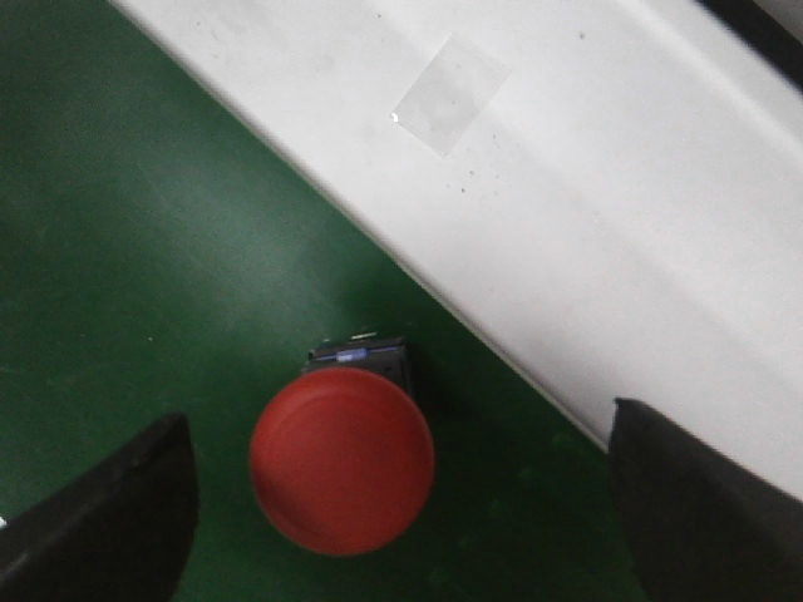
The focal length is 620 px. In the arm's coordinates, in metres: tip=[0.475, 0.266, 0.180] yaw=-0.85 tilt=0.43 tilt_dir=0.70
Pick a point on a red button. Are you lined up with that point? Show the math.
Red button: pixel (341, 444)
Going straight down, the gripper lands at: (412, 449)
Offset right in the picture ≈ -0.014 m
Offset up in the picture ≈ 0.001 m
Picture right, in the arm's axes = (cos(yaw), sin(yaw)) = (cos(-0.85), sin(-0.85)) = (0.660, -0.751)
Picture up, in the arm's axes = (-sin(yaw), cos(yaw)) = (0.751, 0.660)
Move = offset right × picture right + offset up × picture up = -0.014 × (0.660, -0.751) + 0.001 × (0.751, 0.660) = (-0.008, 0.011) m
Target = tip + move = (0.475, 0.266) + (-0.008, 0.011) = (0.467, 0.277) m
Length of the move = √((-0.008)² + 0.011²) = 0.014 m
Lined up (within 0.02 m)? 0.014 < 0.02, so yes
